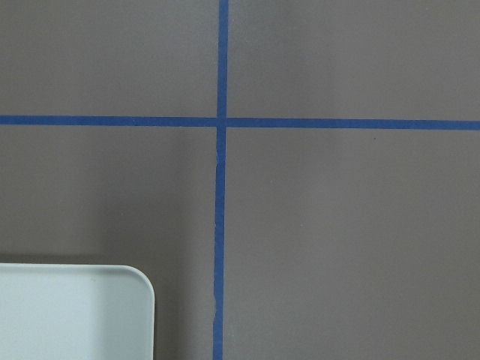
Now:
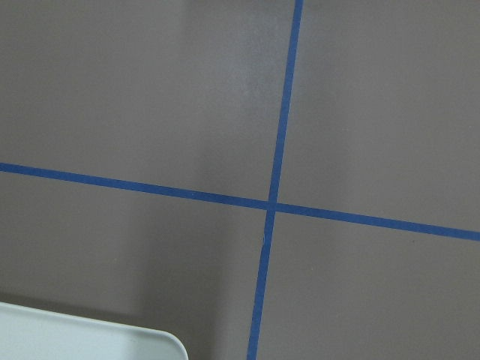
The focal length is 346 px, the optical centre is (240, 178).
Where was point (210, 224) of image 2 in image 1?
[157, 150]
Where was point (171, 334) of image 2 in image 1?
[132, 267]
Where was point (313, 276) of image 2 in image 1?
[274, 189]
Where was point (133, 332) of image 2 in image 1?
[92, 271]
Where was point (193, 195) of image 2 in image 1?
[134, 121]
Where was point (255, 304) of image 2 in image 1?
[216, 225]
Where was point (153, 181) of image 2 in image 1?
[88, 112]
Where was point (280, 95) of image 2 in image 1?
out of view
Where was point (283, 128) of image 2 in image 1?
[223, 35]
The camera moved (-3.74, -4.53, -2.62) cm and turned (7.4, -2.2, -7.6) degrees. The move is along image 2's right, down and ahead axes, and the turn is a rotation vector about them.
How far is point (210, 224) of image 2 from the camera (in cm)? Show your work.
In image 1: (157, 150)
Lens distortion: small
With the camera's turn undone = (157, 150) rotated by (-7.4, 2.2, 7.6) degrees = (173, 185)
Parallax in y = 185 - 224 = -39 px
Pixels from centre = 185 - 178 = 7 px
Depth = (focal length * move down - pixels from centre * move ahead) / parallax = (346 * (-4.53) - 7 * (-2.62)) / (-39) = (-1567.38 - (-18.34)) / (-39) = -1549.04 / (-39) = 39.7 cm
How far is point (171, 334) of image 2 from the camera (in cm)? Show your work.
In image 1: (132, 267)
Lens distortion: small
With the camera's turn undone = (132, 267) rotated by (-7.4, 2.2, 7.6) degrees = (128, 300)
Parallax in x = 128 - 171 = -43 px
Pixels from centre = 128 - 240 = -112 px
Depth = (focal length * move right - pixels from centre * move ahead) / parallax = (346 * (-3.74) - (-112) * (-2.62)) / (-43) = (-1294.04 - 293.44) / (-43) = -1587.48 / (-43) = 36.9 cm
